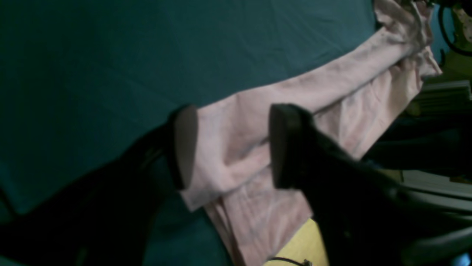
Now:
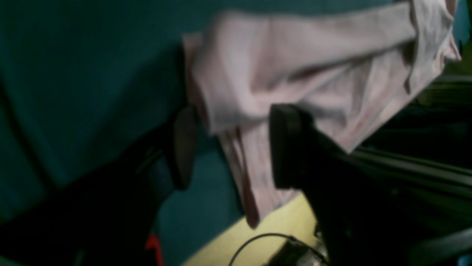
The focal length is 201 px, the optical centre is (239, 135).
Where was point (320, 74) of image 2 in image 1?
hidden
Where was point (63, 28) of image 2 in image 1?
[60, 150]
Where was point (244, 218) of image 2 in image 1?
out of view
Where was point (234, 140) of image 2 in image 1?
[217, 206]
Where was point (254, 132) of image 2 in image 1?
[236, 194]
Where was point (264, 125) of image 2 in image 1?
[244, 187]
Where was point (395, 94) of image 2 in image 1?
[370, 125]
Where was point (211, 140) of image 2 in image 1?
[196, 210]
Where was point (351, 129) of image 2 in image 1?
hidden
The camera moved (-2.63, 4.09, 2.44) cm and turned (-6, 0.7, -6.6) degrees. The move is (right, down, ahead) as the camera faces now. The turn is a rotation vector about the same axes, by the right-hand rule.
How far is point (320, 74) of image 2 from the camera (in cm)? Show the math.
Match in image 1: hidden, so can't triangulate
Depth by eye ≈ 22.9 cm
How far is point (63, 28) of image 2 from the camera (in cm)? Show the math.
Match in image 1: (60, 150)
Lens distortion: small
Corrected for the turn = (60, 150) rotated by (6, -0.7, 6.6) degrees = (56, 108)
Parallax in y = 108 - 28 = 80 px
Pixels from centre = 108 - 135 = -27 px
Depth = (focal length × move down - pixels from centre × move ahead) / parallax = (201 × 4.09 - (-27) × 2.44) / 80 = (822.09 - (-65.88)) / 80 = 887.97 / 80 = 11.1 cm
